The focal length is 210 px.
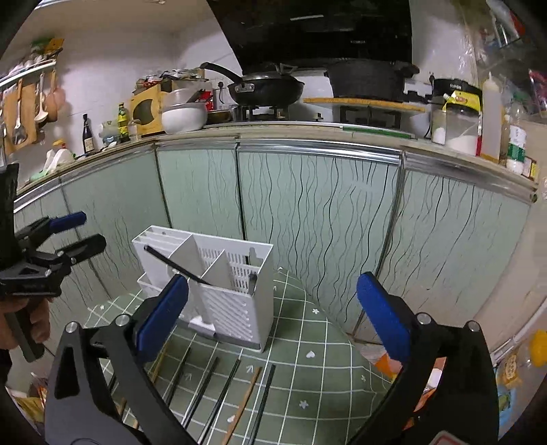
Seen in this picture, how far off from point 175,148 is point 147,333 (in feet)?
2.597

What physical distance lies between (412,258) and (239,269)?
1.417 ft

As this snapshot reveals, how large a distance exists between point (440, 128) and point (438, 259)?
0.354 meters

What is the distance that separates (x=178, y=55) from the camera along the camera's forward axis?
1.138 metres

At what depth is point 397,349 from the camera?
6.1 cm

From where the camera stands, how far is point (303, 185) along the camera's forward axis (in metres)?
0.538

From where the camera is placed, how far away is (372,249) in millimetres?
511

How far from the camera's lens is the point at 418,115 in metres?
0.676

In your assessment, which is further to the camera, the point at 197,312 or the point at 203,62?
the point at 203,62

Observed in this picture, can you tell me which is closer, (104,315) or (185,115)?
(104,315)

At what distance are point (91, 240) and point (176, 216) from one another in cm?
80.6

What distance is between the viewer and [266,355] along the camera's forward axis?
31.1 cm

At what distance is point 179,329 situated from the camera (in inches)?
13.68

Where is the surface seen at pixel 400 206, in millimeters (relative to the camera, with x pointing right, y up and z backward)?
(297, 28, -420)

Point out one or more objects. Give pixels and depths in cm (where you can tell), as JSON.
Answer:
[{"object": "white bowl", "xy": [182, 116], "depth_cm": 65.6}, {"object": "black pot", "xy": [368, 81], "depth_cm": 51.1}, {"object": "white squeeze bottle", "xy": [491, 119]}, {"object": "black range hood", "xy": [317, 30]}, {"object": "cluttered counter", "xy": [307, 131], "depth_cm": 47.3}, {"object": "black wok", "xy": [267, 89], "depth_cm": 67.0}]

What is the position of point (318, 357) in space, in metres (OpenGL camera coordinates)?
(0.082, -0.242, -0.302)

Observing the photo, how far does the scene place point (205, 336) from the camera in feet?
1.082

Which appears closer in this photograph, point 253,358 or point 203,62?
point 253,358
